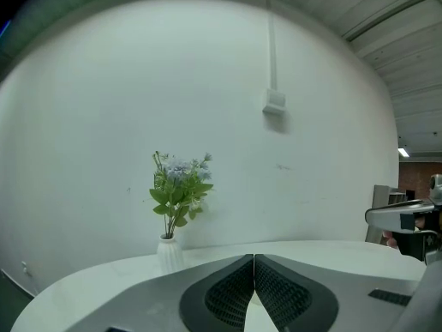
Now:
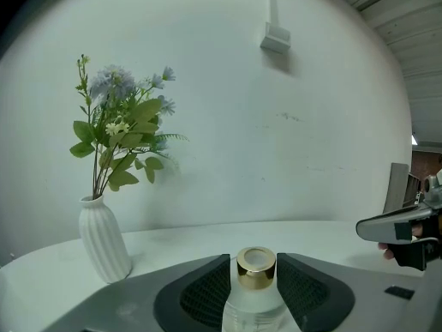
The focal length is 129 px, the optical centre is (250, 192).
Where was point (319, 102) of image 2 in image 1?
[308, 149]
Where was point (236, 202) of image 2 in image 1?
[249, 229]
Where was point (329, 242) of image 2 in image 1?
[312, 255]
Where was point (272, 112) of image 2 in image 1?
[272, 165]
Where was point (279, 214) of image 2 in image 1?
[279, 235]
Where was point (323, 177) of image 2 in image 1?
[311, 206]
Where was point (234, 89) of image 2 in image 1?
[245, 151]
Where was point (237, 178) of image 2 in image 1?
[249, 213]
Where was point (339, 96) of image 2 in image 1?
[324, 139]
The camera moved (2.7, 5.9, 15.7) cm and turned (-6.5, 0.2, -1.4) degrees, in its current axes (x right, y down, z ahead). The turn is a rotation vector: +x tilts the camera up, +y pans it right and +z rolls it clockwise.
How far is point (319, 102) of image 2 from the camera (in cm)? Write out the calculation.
Match in image 1: (308, 149)
Lens distortion: too large to triangulate
Depth ≈ 35.2 cm
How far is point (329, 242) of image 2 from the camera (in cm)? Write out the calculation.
Match in image 1: (312, 255)
Lens distortion: too large to triangulate
Depth ≈ 26.4 cm
